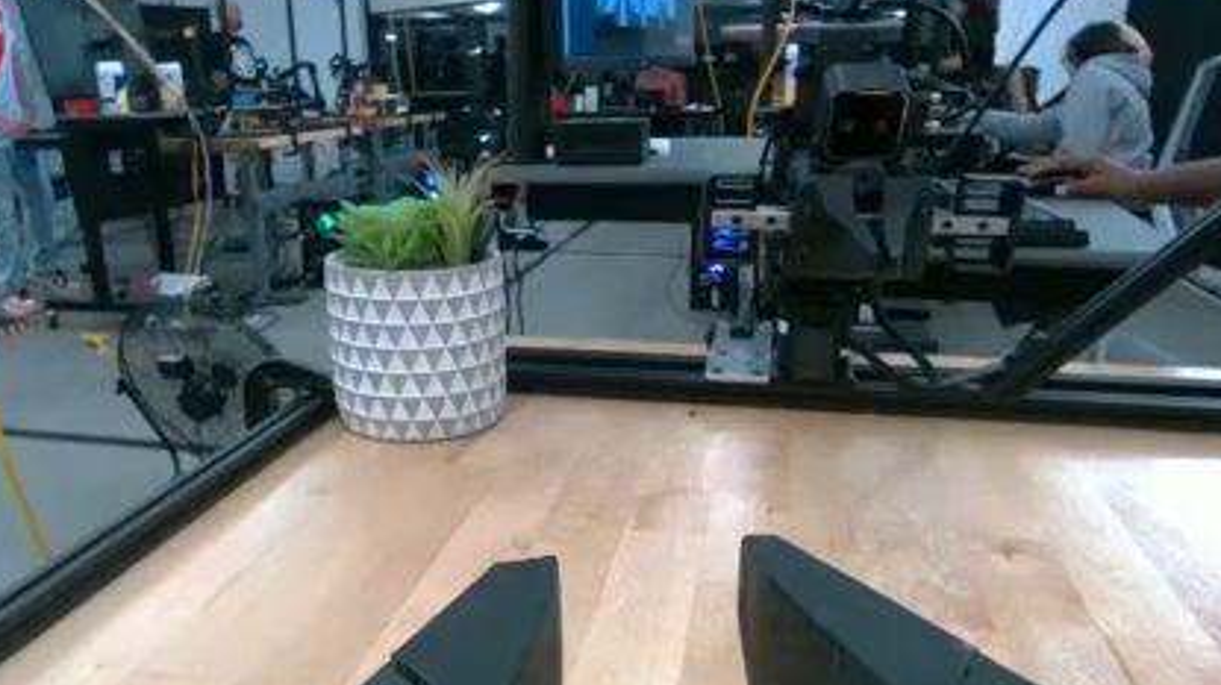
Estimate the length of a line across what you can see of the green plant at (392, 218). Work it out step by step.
Physical size ≈ 11.1 cm
Opposite edges: (339, 222), (491, 213)
Apparent size = √((491 - 339)² + (222 - 213)²) = 152 px
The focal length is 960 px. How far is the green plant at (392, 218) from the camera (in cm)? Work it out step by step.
Depth = focal length × physical size / apparent size = 960 × 11.1 / 152 = 70.1 cm
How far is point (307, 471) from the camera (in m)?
0.64
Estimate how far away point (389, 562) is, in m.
0.52
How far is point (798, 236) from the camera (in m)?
0.56
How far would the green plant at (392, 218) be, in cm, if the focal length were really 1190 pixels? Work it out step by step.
Depth = focal length × physical size / apparent size = 1190 × 11.1 / 152 = 86.9 cm
